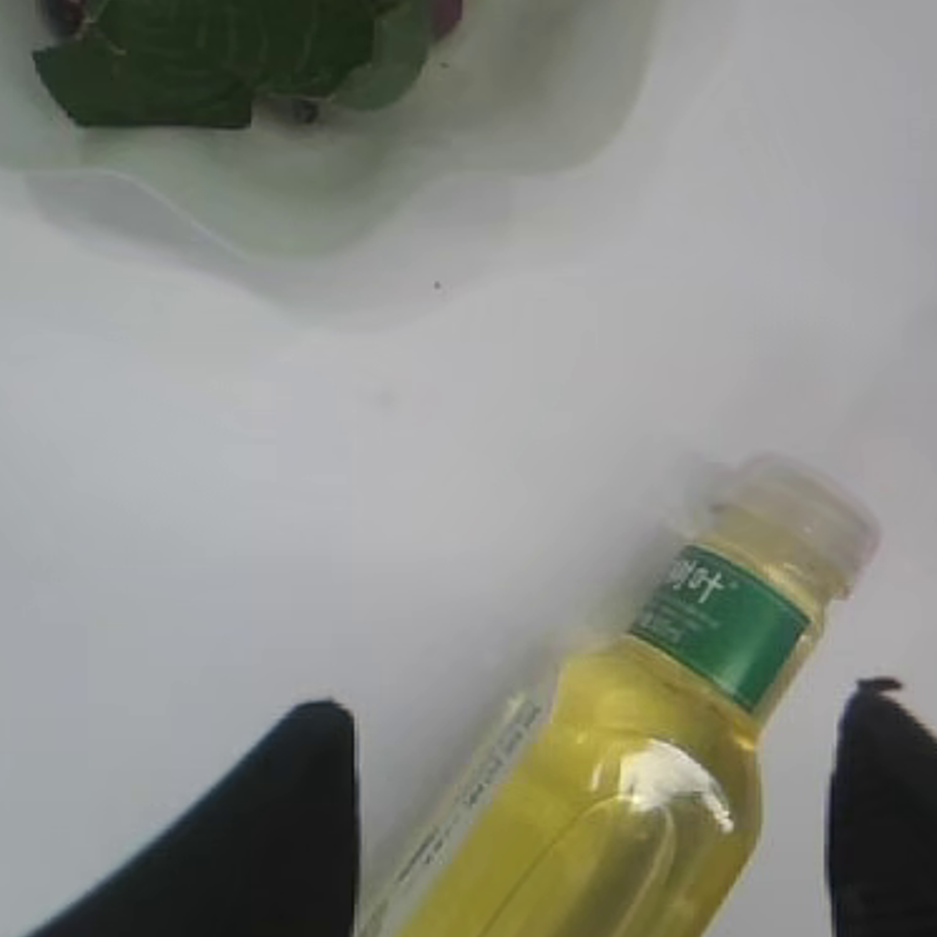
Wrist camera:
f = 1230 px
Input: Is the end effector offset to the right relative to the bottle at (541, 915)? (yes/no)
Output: Yes
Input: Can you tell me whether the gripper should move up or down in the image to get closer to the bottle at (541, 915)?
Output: Down
